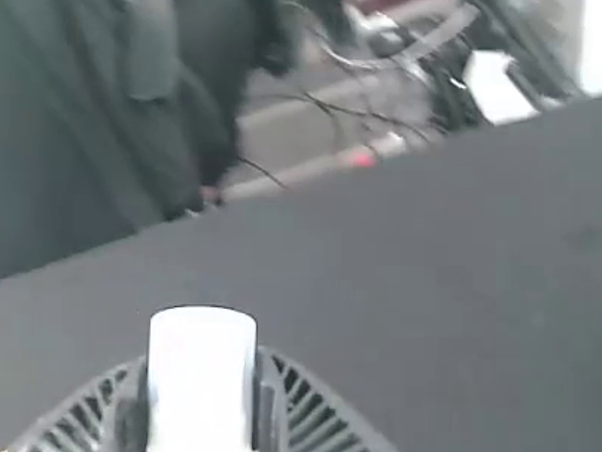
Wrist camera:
Between the surface at (447, 448) and the surface at (440, 270), the one more in the foreground is the surface at (447, 448).
From the surface at (458, 272) to the surface at (318, 348) it is 92 mm.
The distance from the camera to the surface at (507, 224) comes out to 415 mm.
The distance between the lens and the surface at (493, 154) is 447 mm.
The photo places the surface at (498, 258) at a depth of 403 mm.
From where the picture was taken, the surface at (318, 348) is about 395 mm away.
